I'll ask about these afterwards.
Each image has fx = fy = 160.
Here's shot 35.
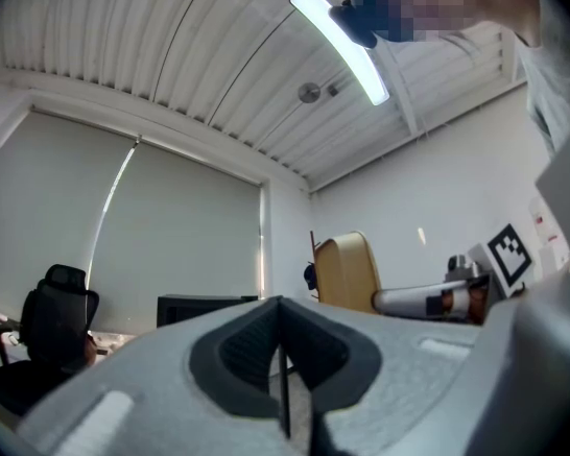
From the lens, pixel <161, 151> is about 138 cm away.
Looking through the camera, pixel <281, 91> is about 132 cm away.
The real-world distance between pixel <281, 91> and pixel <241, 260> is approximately 193 cm.
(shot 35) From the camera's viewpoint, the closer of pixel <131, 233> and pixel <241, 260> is pixel <131, 233>.
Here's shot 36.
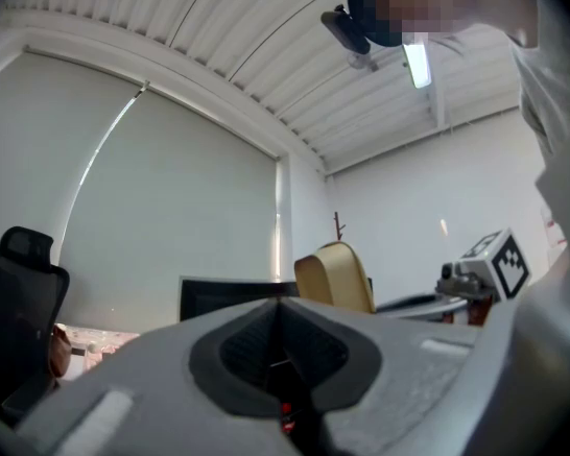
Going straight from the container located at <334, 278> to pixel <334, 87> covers 205 cm.
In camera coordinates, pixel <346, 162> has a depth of 235 cm.
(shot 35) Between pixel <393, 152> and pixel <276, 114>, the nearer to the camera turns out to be pixel <276, 114>.
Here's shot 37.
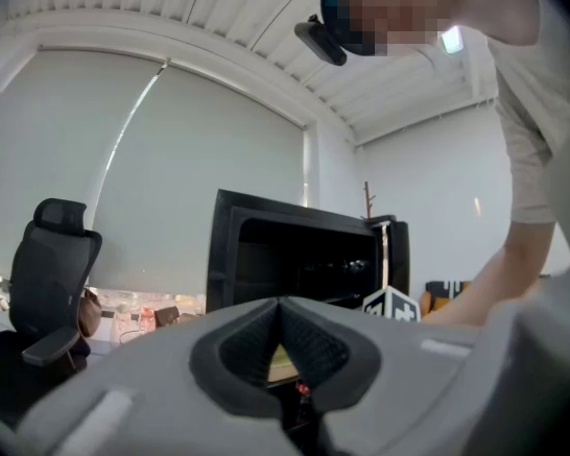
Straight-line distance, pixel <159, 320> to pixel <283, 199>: 139 cm.
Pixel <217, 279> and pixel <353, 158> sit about 266 cm from each other.
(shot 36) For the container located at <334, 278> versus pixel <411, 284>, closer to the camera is the container located at <334, 278>.
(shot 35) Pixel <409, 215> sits 181 cm from the camera.
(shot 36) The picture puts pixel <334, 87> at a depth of 135 cm.
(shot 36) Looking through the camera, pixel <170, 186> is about 98 cm away.
